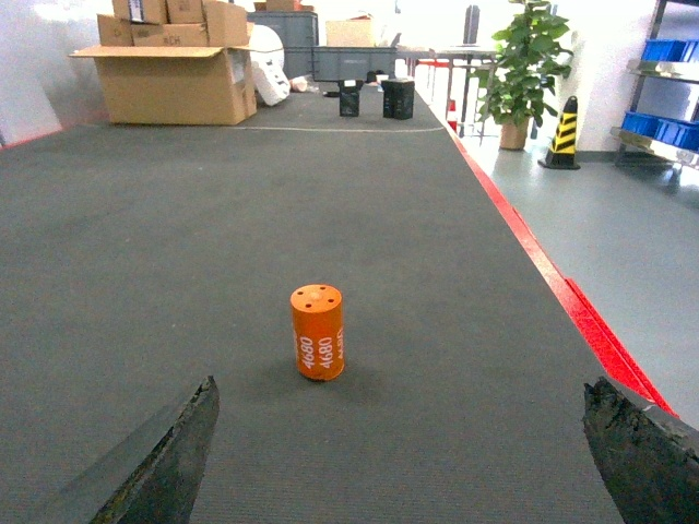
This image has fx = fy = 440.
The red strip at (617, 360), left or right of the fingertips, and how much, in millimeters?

242 mm right

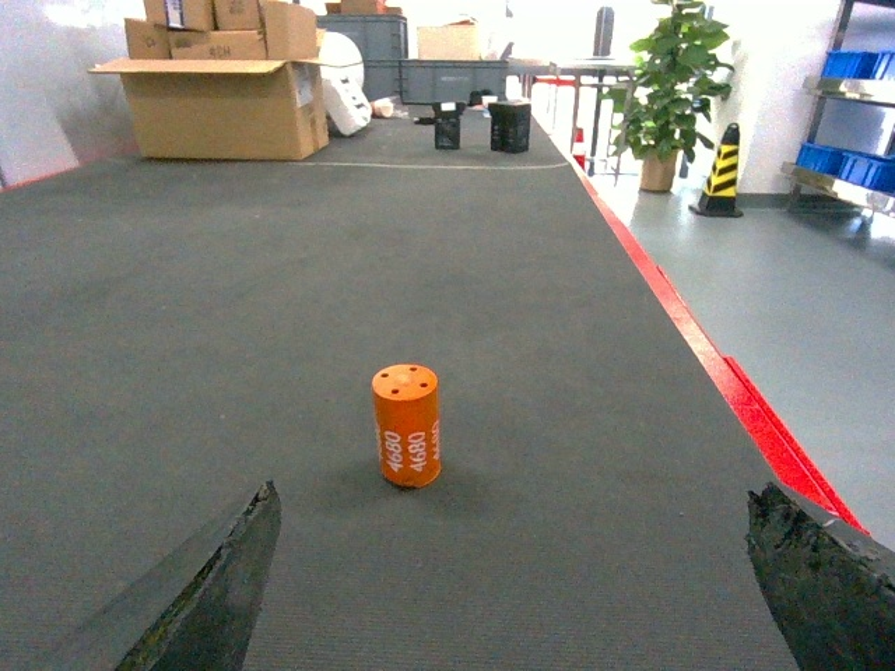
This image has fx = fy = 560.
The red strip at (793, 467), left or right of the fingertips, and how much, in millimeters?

240 mm right

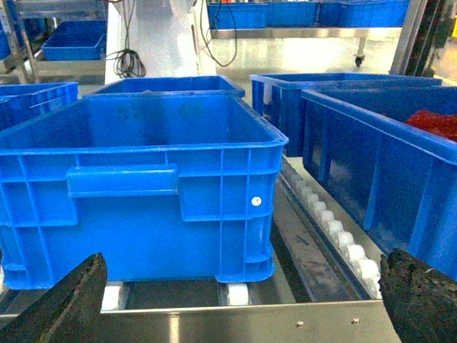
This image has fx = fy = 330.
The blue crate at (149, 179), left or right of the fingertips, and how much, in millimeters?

59 mm left

